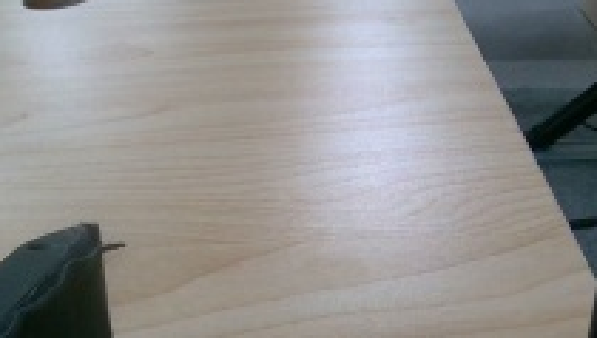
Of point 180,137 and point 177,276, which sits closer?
point 177,276

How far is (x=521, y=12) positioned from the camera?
210.5 cm

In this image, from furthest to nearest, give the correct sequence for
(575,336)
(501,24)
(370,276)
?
1. (501,24)
2. (370,276)
3. (575,336)

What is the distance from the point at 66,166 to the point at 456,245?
155 mm

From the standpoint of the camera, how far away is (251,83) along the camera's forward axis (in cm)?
29.8

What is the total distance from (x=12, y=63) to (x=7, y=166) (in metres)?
0.107

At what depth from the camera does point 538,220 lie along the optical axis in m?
0.204

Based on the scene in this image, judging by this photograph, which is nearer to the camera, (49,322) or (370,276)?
(49,322)

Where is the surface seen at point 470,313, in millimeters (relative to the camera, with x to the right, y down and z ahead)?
(49, 41, 173)

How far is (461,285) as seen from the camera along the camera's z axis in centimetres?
18.2

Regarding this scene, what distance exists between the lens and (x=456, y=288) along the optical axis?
0.181 m

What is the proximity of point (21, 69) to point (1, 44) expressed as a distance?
4.4 cm

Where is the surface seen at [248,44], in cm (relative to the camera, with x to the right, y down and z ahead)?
(-2.7, -6.6, 33.8)

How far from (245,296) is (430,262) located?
5.8 centimetres

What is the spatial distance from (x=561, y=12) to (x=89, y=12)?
79.61 inches

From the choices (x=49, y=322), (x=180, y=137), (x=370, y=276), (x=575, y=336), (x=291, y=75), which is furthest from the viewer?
(x=291, y=75)

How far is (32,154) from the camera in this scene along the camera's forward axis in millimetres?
257

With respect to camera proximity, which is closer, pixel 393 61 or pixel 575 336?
pixel 575 336

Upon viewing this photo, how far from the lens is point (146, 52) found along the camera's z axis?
0.337 metres

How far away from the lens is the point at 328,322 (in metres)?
0.173

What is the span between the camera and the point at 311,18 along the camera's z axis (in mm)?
360

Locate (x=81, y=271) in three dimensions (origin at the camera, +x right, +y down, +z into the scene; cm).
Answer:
(-3.0, 1.4, 8.4)

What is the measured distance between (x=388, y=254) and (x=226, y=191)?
0.067 meters
